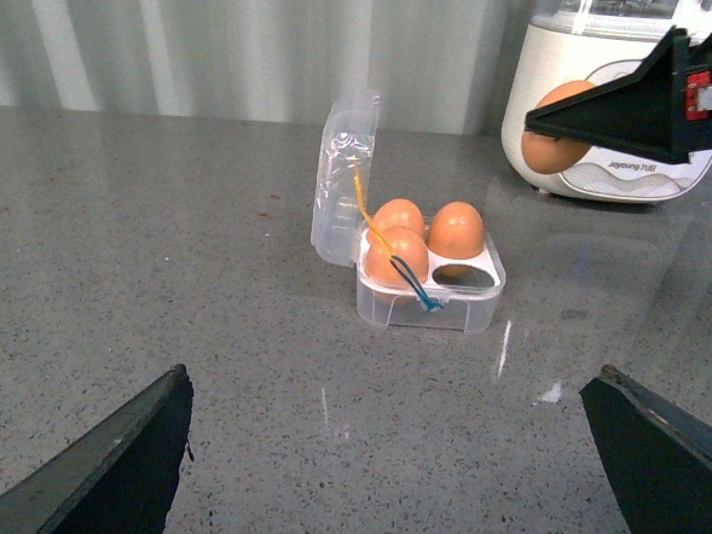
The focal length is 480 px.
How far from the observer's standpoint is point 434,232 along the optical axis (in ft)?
1.148

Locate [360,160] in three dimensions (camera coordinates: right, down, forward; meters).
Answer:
(0.003, -0.062, 0.281)

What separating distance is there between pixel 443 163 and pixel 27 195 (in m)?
0.479

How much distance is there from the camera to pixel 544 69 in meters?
0.501

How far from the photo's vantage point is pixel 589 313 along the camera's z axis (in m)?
0.359

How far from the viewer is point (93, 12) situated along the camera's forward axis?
700 mm

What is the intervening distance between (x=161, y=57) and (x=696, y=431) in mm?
814

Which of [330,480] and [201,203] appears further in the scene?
[201,203]

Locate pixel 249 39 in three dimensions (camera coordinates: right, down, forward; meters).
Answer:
(-0.156, -0.334, 0.710)

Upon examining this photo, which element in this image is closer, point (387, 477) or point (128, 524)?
point (128, 524)

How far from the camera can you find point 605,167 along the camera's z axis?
0.492 meters

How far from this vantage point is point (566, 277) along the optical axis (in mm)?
403

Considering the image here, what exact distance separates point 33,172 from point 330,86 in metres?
0.418

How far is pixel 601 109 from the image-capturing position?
257 millimetres

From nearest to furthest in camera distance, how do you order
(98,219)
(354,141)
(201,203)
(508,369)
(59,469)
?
1. (59,469)
2. (354,141)
3. (508,369)
4. (98,219)
5. (201,203)

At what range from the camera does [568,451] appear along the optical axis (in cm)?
24.8

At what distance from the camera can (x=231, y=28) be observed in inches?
27.68

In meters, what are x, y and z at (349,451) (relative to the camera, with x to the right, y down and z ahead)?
(-0.003, 0.093, 0.240)

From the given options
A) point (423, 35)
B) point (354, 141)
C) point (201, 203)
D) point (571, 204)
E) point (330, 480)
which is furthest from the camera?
point (423, 35)

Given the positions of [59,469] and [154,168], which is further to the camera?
[154,168]

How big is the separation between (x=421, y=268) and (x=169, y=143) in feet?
1.587

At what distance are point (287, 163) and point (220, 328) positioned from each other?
13.16 inches

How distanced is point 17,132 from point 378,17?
53.1 centimetres
